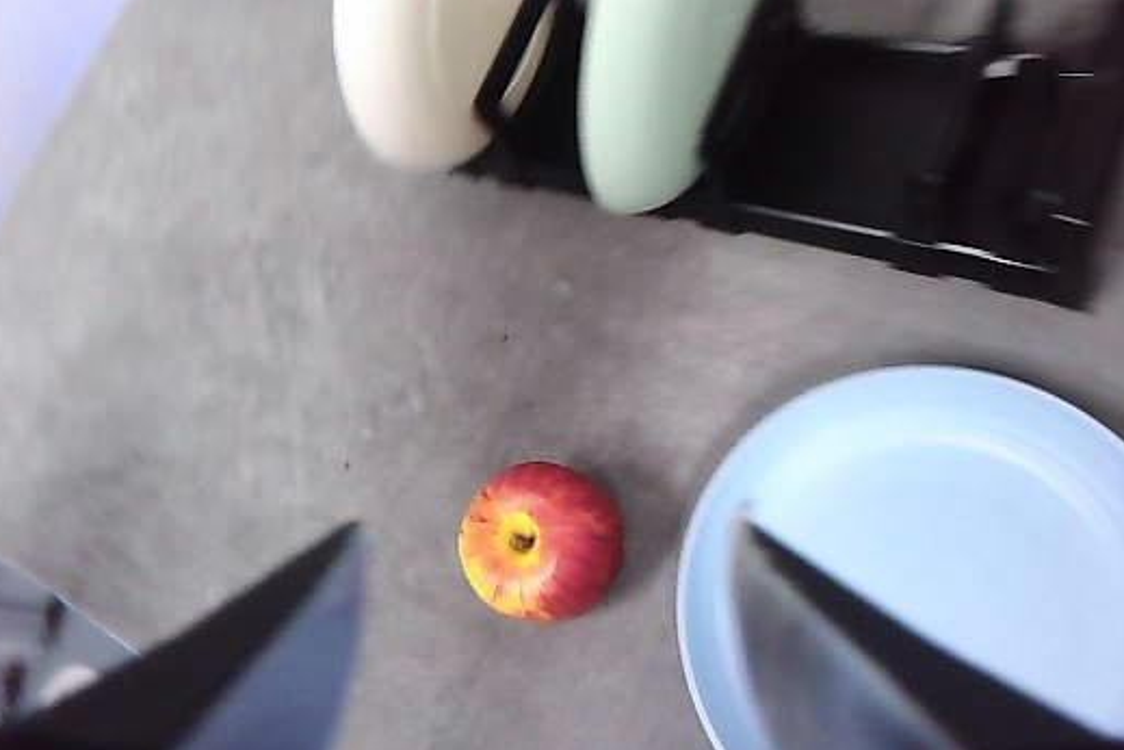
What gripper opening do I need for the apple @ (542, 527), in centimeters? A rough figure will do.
7cm

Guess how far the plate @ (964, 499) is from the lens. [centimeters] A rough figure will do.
41cm

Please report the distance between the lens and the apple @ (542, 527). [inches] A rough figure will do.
17in

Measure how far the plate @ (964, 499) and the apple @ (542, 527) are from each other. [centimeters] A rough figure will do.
18cm

